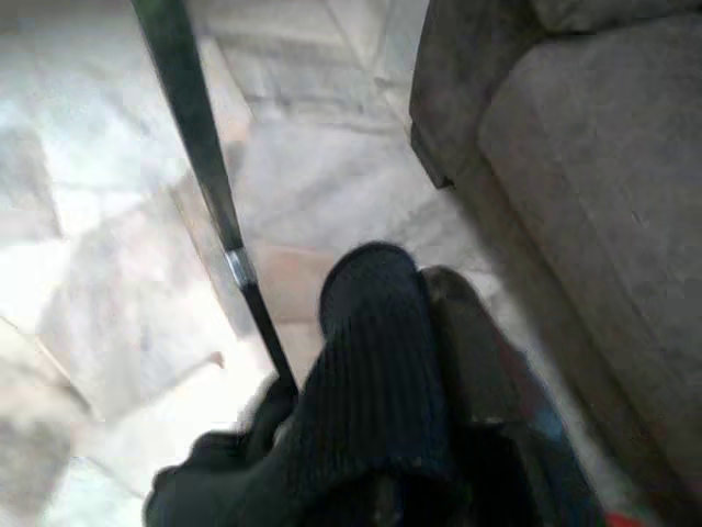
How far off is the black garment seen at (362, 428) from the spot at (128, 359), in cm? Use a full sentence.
The distance of the spot at (128, 359) from the black garment seen at (362, 428) is about 75.6 centimetres.

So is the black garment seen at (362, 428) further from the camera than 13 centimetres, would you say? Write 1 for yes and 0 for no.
0

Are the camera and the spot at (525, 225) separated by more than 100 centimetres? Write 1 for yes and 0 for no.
0

